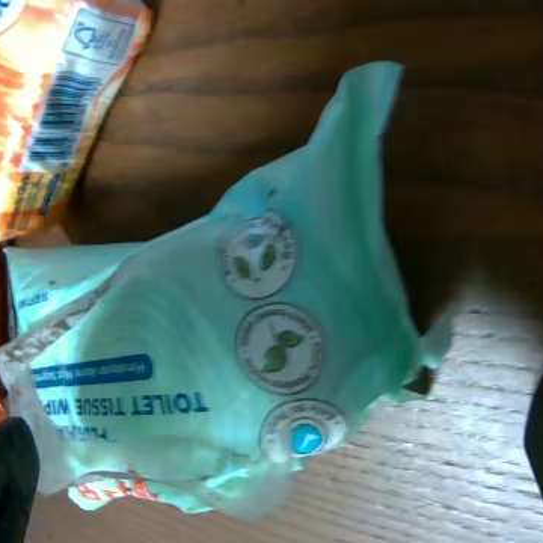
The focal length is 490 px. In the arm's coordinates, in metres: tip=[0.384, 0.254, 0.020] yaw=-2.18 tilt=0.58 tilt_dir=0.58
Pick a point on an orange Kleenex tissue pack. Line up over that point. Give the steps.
Orange Kleenex tissue pack: pixel (12, 65)
Where the gripper would land: (267, 449)
Gap right in the image: about -0.063 m
Gap up in the image: about 0.074 m
Image right, in the arm's axes = (cos(yaw), sin(yaw)) = (cos(-2.18), sin(-2.18)) = (-0.572, -0.820)
Image up, in the arm's axes = (-sin(yaw), cos(yaw)) = (0.820, -0.572)
Move = gap right * image right + gap up * image up = -0.063 * (-0.572, -0.820) + 0.074 * (0.820, -0.572) = (0.097, 0.009) m
New position = tip + move = (0.384, 0.254) + (0.097, 0.009) = (0.481, 0.263) m
Length of the move = sqrt(0.097^2 + 0.009^2) = 0.097 m
Lined up before the move (within 0.02 m)? 0.097 >= 0.02, so no
